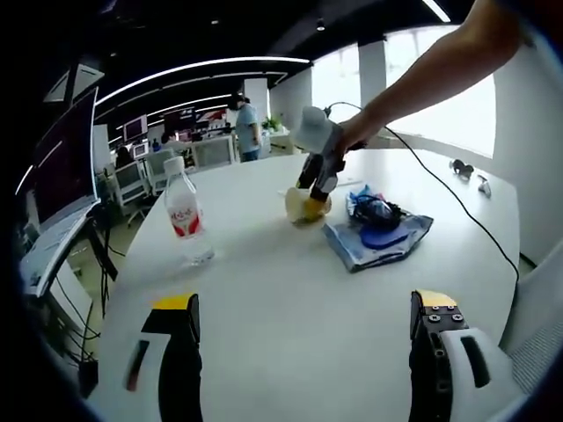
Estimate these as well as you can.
What's the z-distance of the spot at (x=342, y=61) from the camera? [mm] A rough figure will do. -> 2815 millimetres.
What's the distance between the spot at (x=342, y=61) and the spot at (x=358, y=136)? [mm] A rough figure will do. -> 4066 millimetres.
how far away is the spot at (x=399, y=200) from the camera in this shot
[mm] A rough figure will do. -> 476 millimetres.
ok so the spot at (x=302, y=338) and the spot at (x=229, y=286), which one is further away from the camera in this shot -> The spot at (x=229, y=286).
The spot at (x=176, y=132) to the spot at (x=302, y=338), how far? [mm] A rough figure will do. -> 3573 millimetres.
